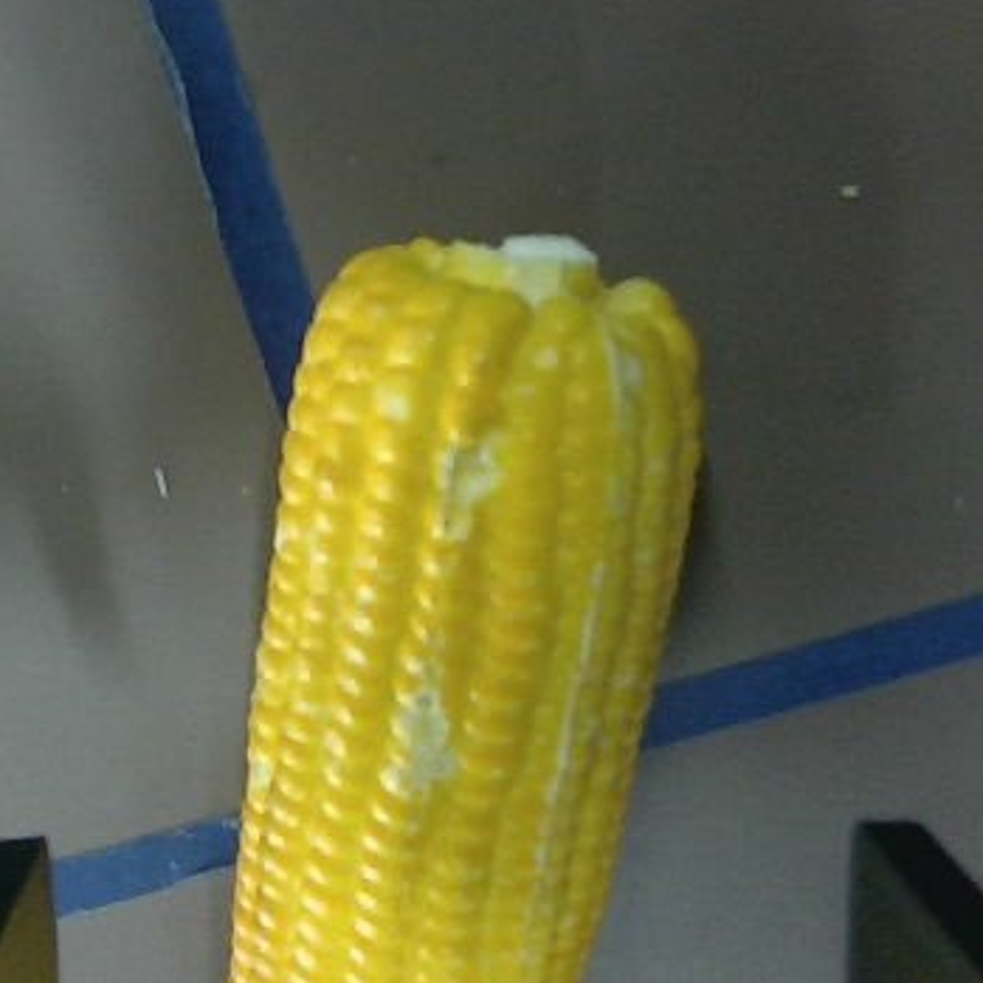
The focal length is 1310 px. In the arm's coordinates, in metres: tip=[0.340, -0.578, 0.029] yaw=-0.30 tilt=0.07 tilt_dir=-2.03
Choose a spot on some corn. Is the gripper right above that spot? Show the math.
Corn: pixel (463, 671)
Spot straight below the gripper: (441, 859)
Gap right in the picture ≈ 0.002 m
Gap up in the picture ≈ 0.028 m
Picture right, in the arm's axes = (cos(yaw), sin(yaw)) = (cos(-0.30), sin(-0.30)) = (0.955, -0.296)
Picture up, in the arm's axes = (-sin(yaw), cos(yaw)) = (0.296, 0.955)
Move = gap right × picture right + gap up × picture up = 0.002 × (0.955, -0.296) + 0.028 × (0.296, 0.955) = (0.010, 0.026) m
New position = tip + move = (0.340, -0.578) + (0.010, 0.026) = (0.350, -0.552) m
Length of the move = √(0.010² + 0.026²) = 0.028 m
Lined up (within 0.02 m)? 0.028 ≥ 0.02, so no
